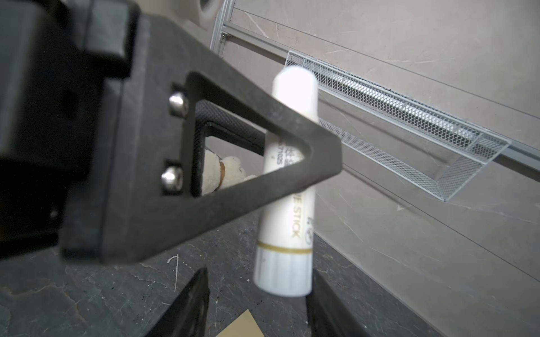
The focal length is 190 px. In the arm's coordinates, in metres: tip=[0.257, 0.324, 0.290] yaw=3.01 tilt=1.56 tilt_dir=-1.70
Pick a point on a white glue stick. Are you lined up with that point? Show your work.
White glue stick: pixel (287, 204)
Going straight down, the gripper lands at: (256, 276)
Offset right in the image ~ -0.003 m
Offset up in the image ~ 0.001 m
Image right, in the arm's axes = (cos(yaw), sin(yaw)) = (cos(3.01), sin(3.01)) = (-0.991, 0.131)
Image up, in the arm's axes = (-sin(yaw), cos(yaw)) = (-0.131, -0.991)
Move = offset right * image right + offset up * image up = -0.003 * (-0.991, 0.131) + 0.001 * (-0.131, -0.991) = (0.003, -0.001) m
Goal = tip + move = (0.257, 0.324) + (0.003, -0.001) = (0.260, 0.323) m
Length of the move = sqrt(0.003**2 + (-0.001)**2) = 0.003 m
Lined up (within 0.02 m)? 0.003 < 0.02, so yes
